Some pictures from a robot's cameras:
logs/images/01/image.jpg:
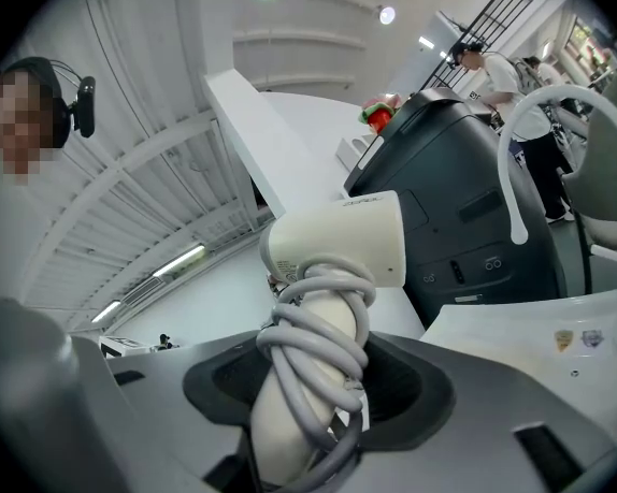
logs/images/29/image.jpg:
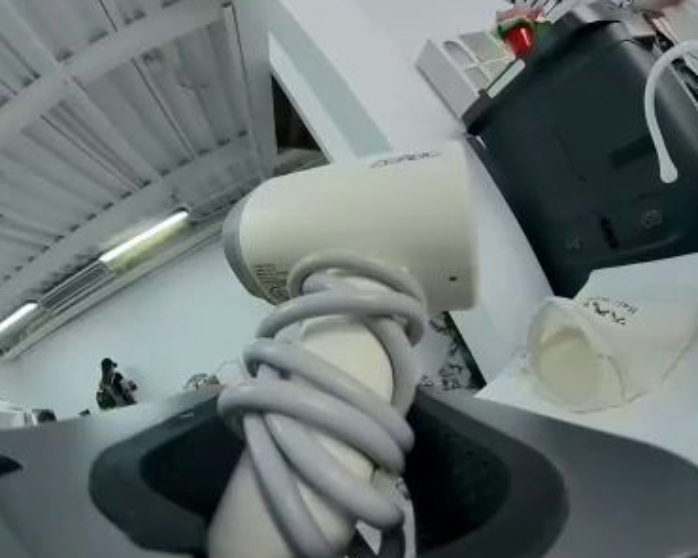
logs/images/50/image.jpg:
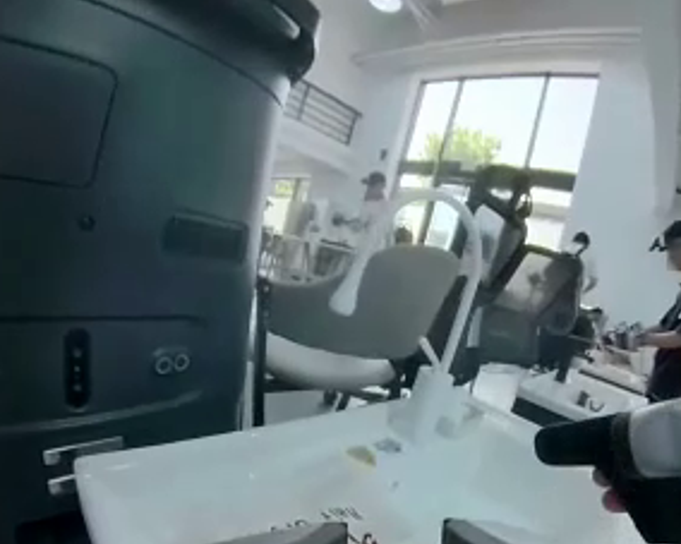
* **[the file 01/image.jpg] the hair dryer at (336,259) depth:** 9.5 cm
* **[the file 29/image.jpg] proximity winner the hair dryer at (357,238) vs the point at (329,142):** the hair dryer at (357,238)
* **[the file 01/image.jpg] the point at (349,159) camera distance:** 182.8 cm
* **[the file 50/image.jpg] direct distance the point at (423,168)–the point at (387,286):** 601.6 cm
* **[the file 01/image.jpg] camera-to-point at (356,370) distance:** 6.8 cm
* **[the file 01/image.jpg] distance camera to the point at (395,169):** 45.0 cm
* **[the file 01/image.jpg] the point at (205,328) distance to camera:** 320.1 cm
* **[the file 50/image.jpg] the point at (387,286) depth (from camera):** 76.0 cm
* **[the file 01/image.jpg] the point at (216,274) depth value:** 366.8 cm
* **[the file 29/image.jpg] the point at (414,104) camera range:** 73.4 cm
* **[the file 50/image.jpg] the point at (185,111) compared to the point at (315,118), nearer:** the point at (185,111)
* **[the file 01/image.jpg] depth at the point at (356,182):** 55.1 cm
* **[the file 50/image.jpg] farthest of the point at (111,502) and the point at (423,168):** the point at (423,168)
